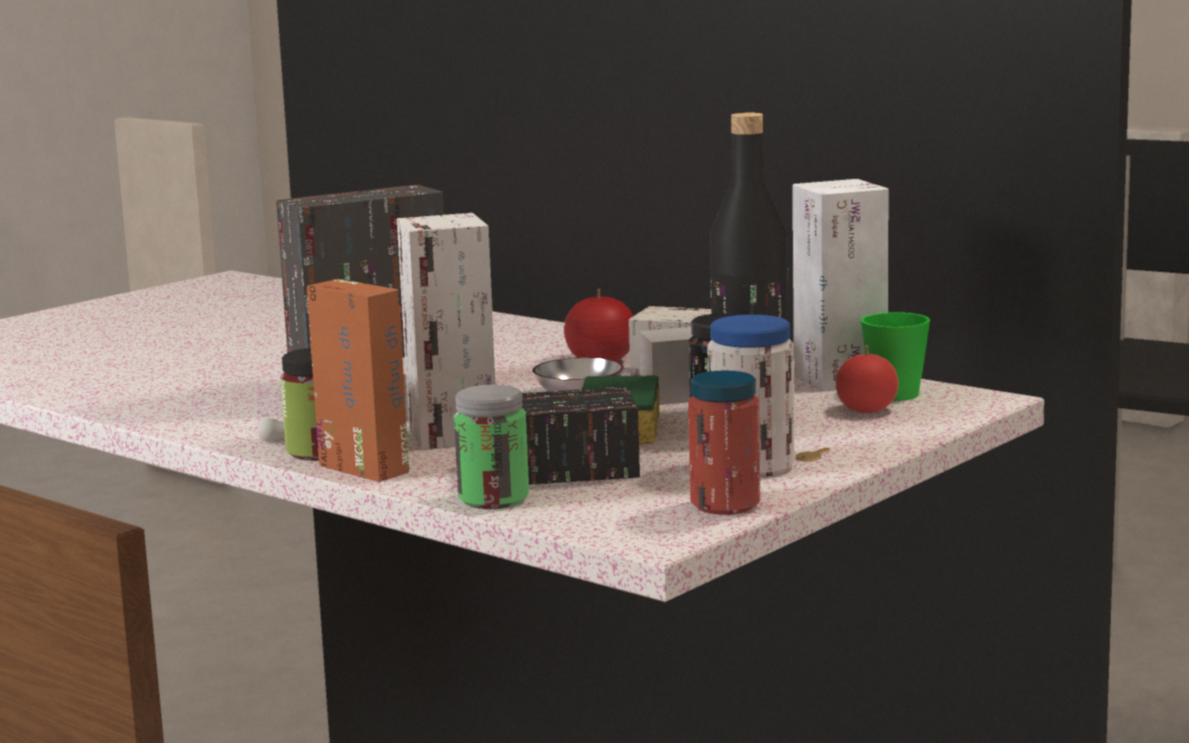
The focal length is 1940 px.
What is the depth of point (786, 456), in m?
1.747
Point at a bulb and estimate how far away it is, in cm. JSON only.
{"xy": [270, 430], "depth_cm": 189.7}
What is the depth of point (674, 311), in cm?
210.4
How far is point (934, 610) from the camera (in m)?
2.275
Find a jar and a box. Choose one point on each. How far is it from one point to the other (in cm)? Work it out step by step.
Jar: at (724, 442), depth ≈ 162.3 cm
Box: at (836, 273), depth ≈ 200.1 cm
Difference across the image ≈ 21.3 cm
Depth difference = 200.1 − 162.3 = 37.8 cm
Total distance = √(difference across the image² + depth difference²) = √(21.3² + 37.8²) = 43.4 cm
